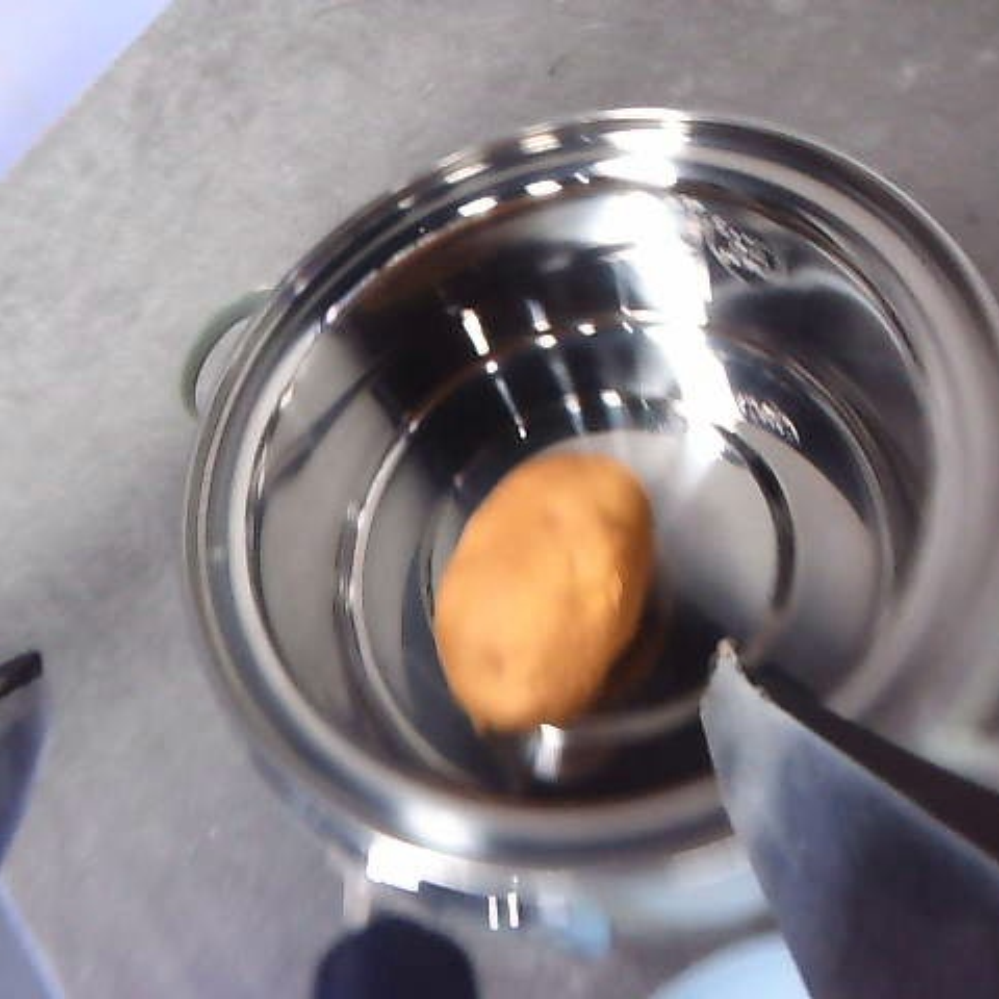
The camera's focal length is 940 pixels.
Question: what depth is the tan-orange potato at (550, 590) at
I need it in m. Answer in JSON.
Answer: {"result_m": 0.279}

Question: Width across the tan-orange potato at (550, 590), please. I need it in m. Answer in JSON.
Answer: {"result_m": 0.066}

